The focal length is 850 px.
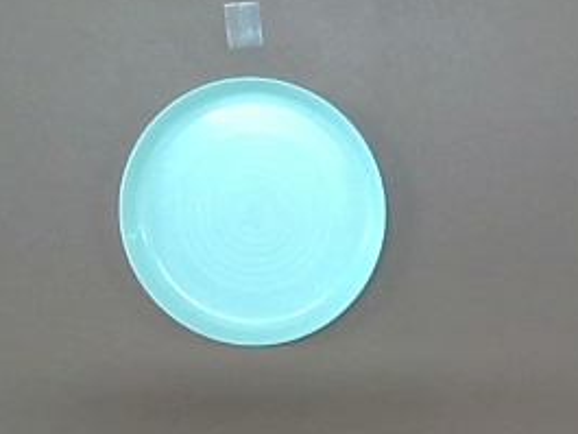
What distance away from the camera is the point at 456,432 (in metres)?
0.61

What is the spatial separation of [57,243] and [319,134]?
0.20m

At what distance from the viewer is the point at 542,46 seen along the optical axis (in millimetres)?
594

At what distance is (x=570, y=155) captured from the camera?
0.60 m

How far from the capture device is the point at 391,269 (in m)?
0.61

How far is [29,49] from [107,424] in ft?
0.88

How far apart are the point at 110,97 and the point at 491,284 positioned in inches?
11.76

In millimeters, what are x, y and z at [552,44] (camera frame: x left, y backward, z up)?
(-182, -594, 117)

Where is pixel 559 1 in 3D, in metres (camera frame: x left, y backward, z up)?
(-0.185, -0.592, 0.146)

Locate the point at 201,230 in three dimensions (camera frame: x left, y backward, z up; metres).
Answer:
(0.061, -0.610, -0.011)

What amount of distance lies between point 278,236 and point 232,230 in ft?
0.11

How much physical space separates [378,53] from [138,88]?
16.6 cm

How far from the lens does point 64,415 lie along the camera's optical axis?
0.62 meters

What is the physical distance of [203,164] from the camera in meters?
0.61

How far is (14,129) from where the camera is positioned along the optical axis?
2.004ft

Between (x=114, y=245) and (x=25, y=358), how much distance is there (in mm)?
108

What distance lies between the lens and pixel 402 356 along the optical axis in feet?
2.00

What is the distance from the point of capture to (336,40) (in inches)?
23.60
